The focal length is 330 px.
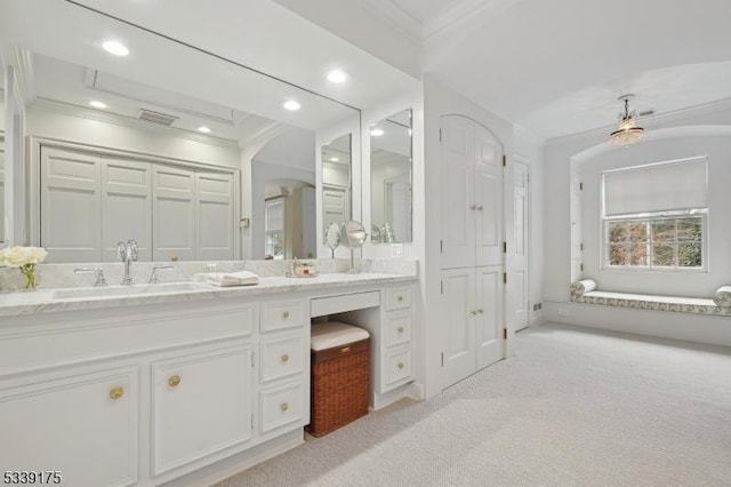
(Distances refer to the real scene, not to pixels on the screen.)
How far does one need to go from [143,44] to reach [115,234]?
1.07m

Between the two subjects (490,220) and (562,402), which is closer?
(562,402)

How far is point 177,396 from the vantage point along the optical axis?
1426 mm

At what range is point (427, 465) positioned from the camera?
1681 millimetres

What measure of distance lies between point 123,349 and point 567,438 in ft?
7.60

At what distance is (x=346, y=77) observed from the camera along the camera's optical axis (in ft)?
7.66

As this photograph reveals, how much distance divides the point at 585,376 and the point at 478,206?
1720mm

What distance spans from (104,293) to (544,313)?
5.24 m

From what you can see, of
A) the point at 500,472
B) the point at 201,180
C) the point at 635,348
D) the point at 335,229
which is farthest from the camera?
the point at 635,348

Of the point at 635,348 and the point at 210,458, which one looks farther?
the point at 635,348

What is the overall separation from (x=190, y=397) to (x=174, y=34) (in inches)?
73.9

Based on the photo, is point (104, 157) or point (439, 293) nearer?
point (104, 157)

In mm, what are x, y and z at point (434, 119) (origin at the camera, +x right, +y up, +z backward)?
(532, 954, -2543)

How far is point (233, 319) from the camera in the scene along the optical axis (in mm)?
1589

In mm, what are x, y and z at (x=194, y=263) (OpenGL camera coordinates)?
(-1086, -127, -2100)

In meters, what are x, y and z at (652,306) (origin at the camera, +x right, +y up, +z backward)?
(3.52, -0.78, -4.04)

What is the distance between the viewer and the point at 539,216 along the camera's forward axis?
16.0 ft

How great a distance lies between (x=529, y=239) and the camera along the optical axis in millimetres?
4570

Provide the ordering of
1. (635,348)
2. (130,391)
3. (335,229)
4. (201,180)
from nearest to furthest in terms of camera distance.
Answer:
(130,391) → (201,180) → (335,229) → (635,348)

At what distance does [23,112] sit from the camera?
1699mm

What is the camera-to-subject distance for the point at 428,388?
246 cm

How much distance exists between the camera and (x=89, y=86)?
1.88m

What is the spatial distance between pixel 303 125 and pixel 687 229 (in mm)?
5001
